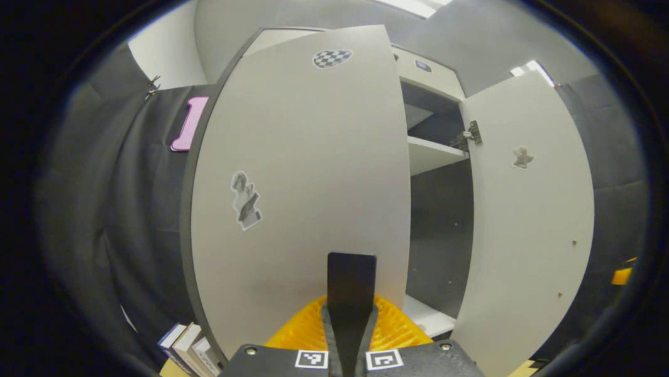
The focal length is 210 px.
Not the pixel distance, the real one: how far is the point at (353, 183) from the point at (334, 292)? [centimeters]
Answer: Approximately 12.5cm.
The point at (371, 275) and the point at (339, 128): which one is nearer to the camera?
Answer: The point at (371, 275).
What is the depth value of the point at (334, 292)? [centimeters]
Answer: Approximately 11.2cm.
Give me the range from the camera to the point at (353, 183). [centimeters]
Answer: Approximately 20.6cm.
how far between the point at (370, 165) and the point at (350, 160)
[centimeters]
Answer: Approximately 2.2cm.
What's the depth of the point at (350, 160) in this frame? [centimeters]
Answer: Approximately 21.0cm.
